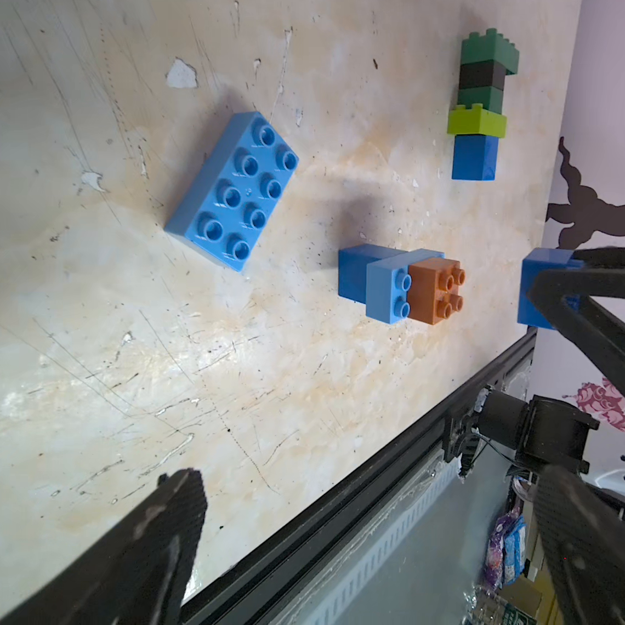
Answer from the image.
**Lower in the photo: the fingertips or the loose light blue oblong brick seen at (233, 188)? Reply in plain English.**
In the photo, the fingertips appear lower than the loose light blue oblong brick seen at (233, 188).

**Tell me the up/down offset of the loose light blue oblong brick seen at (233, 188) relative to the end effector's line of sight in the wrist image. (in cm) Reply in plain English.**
It's 5.0 cm up.

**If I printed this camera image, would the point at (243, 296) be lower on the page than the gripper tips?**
No.

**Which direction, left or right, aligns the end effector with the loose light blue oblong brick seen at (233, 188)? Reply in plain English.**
I'd say left.

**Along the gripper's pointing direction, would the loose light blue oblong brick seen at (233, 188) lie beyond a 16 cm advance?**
no

